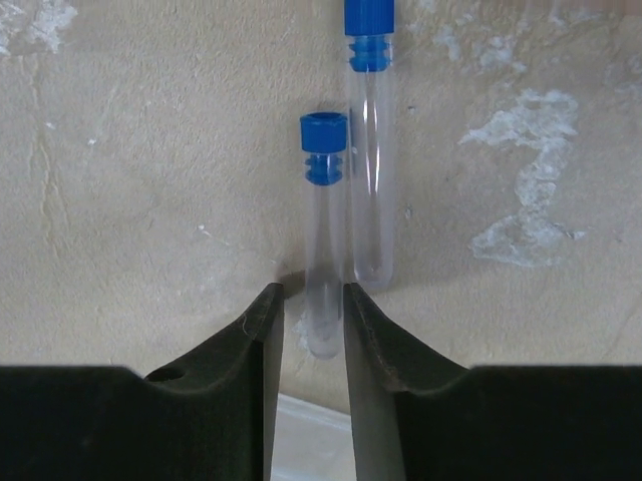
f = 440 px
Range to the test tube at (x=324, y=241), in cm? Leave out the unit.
14.4
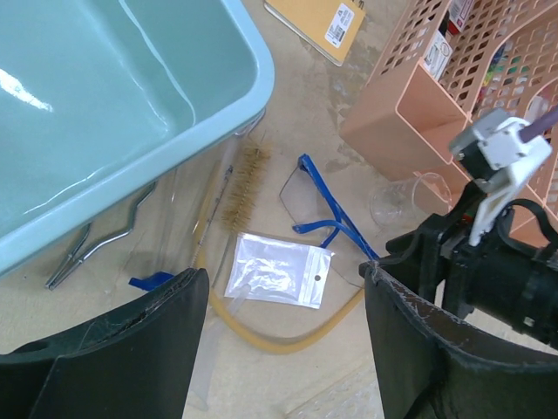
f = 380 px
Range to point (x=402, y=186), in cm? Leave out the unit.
42.9
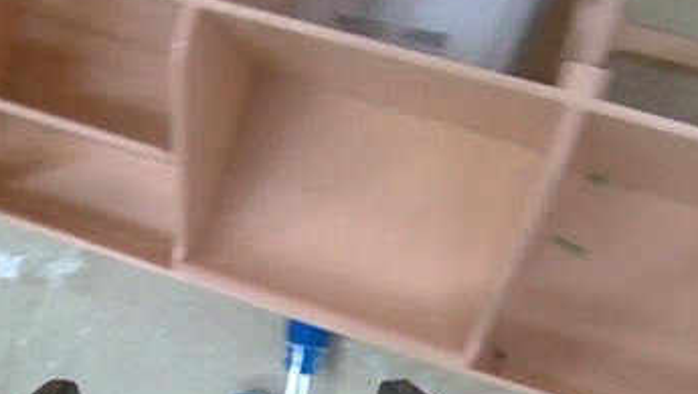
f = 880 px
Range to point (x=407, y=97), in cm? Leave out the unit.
22.1
